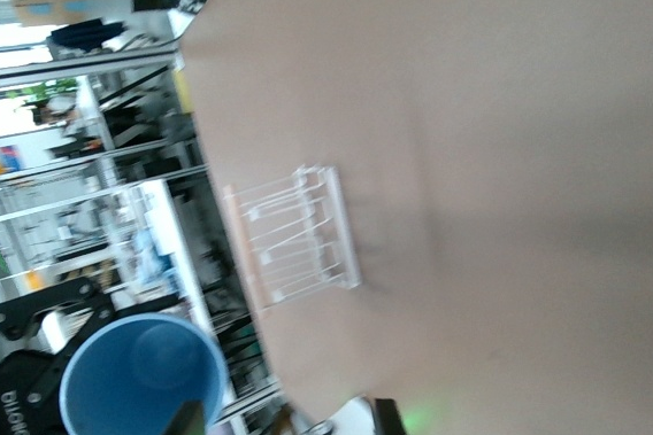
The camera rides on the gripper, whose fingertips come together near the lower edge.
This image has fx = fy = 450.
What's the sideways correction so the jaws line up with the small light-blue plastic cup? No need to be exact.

I'd say 8 cm to the left.

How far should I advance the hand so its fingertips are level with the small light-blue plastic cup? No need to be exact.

About 7 cm along the axis.

